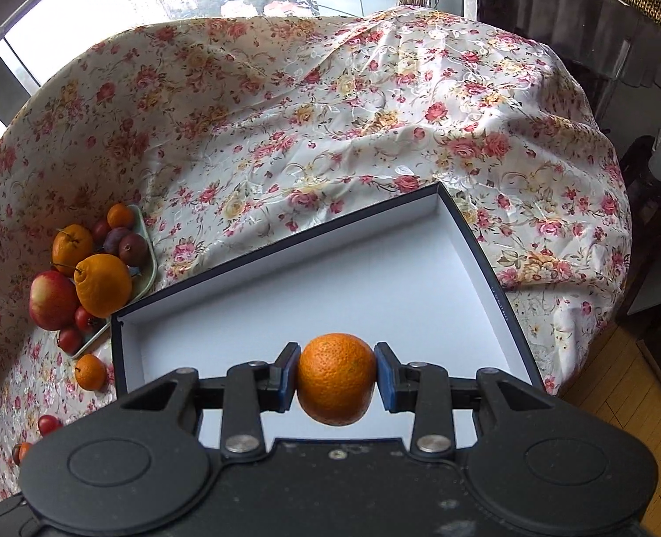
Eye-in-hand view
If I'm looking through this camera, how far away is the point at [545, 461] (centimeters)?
4.3
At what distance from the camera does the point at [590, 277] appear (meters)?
0.216
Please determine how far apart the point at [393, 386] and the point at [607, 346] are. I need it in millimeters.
757
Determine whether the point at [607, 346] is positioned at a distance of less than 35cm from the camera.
No
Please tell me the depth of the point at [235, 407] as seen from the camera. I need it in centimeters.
6.8
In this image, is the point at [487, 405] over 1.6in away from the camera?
Yes
